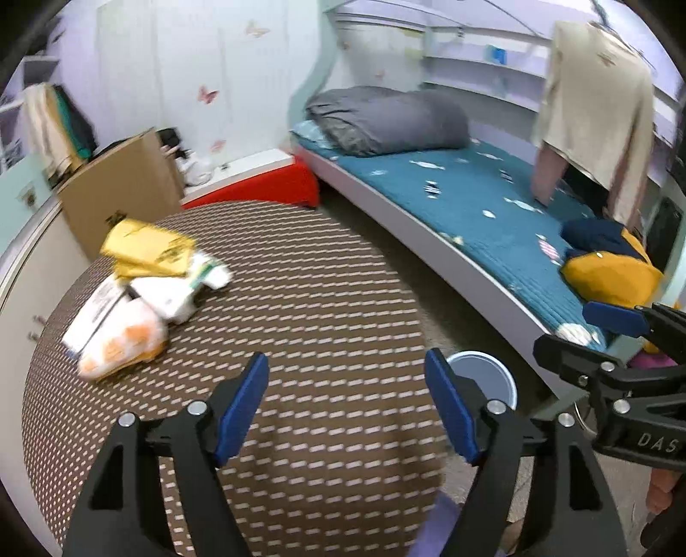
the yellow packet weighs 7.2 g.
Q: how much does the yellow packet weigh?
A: 7.2 g
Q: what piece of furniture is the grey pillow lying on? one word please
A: bed
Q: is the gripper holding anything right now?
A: no, the gripper's fingers are open and empty.
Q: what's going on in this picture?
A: black and blue gripper arms reach over a round brown patterned table with a few packets on it, in a room with a bed along the wall.
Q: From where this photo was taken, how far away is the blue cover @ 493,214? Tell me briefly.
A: The range from the camera to the blue cover @ 493,214 is 0.828 m.
